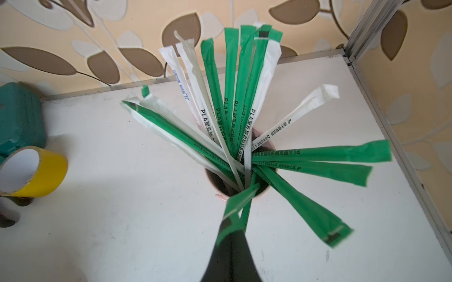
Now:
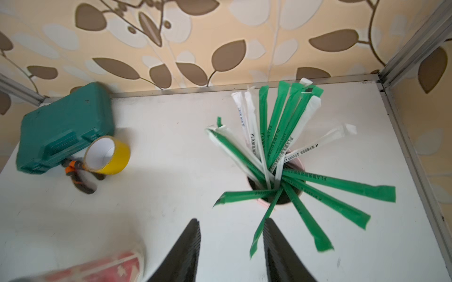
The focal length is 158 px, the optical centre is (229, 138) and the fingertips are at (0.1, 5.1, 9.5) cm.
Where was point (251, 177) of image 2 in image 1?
[212, 169]
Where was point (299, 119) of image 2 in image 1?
[258, 80]
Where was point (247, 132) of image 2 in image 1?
[194, 107]
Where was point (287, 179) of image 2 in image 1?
[258, 162]
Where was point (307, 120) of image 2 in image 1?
[268, 82]
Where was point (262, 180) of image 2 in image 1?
[227, 171]
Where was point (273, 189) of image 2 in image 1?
[245, 182]
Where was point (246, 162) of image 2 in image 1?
[199, 149]
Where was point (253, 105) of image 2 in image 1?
[189, 62]
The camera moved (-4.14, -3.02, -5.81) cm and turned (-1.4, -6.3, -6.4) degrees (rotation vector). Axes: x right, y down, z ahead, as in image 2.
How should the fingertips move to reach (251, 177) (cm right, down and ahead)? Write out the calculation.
Same point in image 1: (212, 169)
Lens distortion: small
Corrected for the turn = (212, 169) rotated by (1.4, 6.3, 6.4) degrees = (226, 164)
Parallax in x = 226 - 251 = -25 px
Pixels from centre = 226 - 229 = -3 px
Depth = (focal length · move right - pixels from centre · move ahead) / parallax = (158 · (-4.14) - (-3) · (-5.81)) / (-25) = (-654.12 - 17.43) / (-25) = -671.55 / (-25) = 26.9 cm
Right of the camera ≈ 3.9 cm
Down from the camera ≈ 6.2 cm
From the fingertips = (right, down, depth) - fingertips = (3.9, 6.2, 26.9) - (0.1, 5.1, 9.5) = (3.8, 1.1, 17.4) cm
Between the fingers? no
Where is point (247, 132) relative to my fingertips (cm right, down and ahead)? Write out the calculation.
Same point in image 1: (194, 107)
Lens distortion: small
Corrected for the turn = (194, 107) rotated by (1.4, 6.3, 6.4) degrees = (216, 101)
Parallax in x = 216 - 247 = -31 px
Pixels from centre = 216 - 229 = -13 px
Depth = (focal length · move right - pixels from centre · move ahead) / parallax = (158 · (-4.14) - (-13) · (-5.81)) / (-31) = (-654.12 - 75.53) / (-31) = -729.65 / (-31) = 23.5 cm
Right of the camera = (x - centre x) · depth / focal length = (247 - 229) · 23.5 / 158 = 2.7 cm
Down from the camera = (y - centre y) · depth / focal length = (132 - 138) · 23.5 / 158 = -0.9 cm
From the fingertips = (right, down, depth) - fingertips = (2.7, -0.9, 23.5) - (0.1, 5.1, 9.5) = (2.6, -6.0, 14.0) cm
Between the fingers? no
